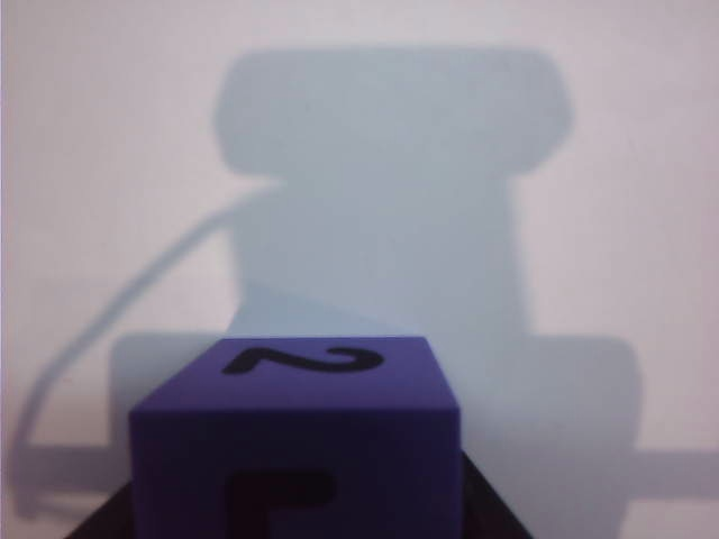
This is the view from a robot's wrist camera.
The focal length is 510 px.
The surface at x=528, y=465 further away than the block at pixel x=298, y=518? yes
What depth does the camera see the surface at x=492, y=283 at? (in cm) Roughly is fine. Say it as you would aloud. thirteen centimetres
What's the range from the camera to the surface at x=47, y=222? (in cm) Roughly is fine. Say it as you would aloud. thirteen centimetres
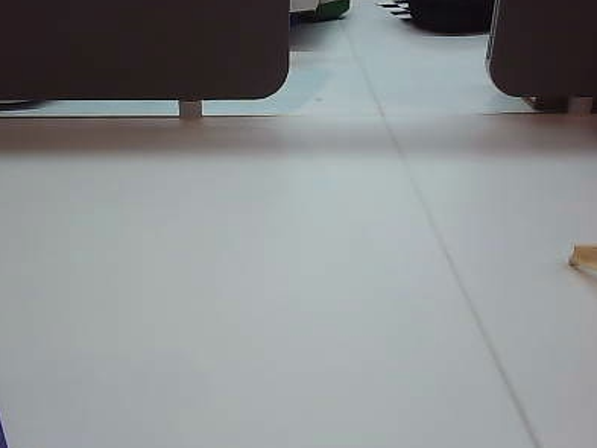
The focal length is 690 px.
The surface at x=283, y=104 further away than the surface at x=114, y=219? yes
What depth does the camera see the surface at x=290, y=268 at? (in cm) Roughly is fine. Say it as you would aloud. forty-six centimetres
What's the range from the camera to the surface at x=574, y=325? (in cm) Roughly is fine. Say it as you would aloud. forty-one centimetres
